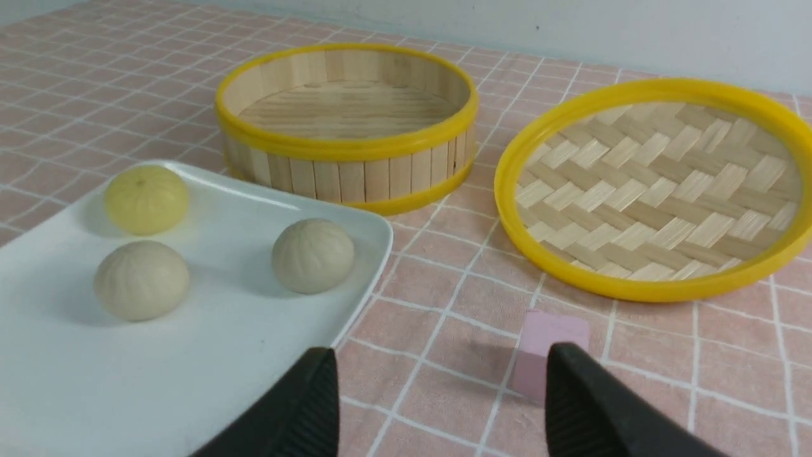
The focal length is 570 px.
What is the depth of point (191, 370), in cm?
31.6
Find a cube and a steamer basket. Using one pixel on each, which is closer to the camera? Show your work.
Cube: at (548, 329), depth ~ 30.5 cm
Steamer basket: at (347, 115), depth ~ 54.0 cm
Depths: 30.5 < 54.0
Closer: cube
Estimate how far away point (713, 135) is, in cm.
44.8
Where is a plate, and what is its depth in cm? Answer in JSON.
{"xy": [119, 389], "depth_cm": 30.5}
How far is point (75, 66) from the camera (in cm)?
70.8
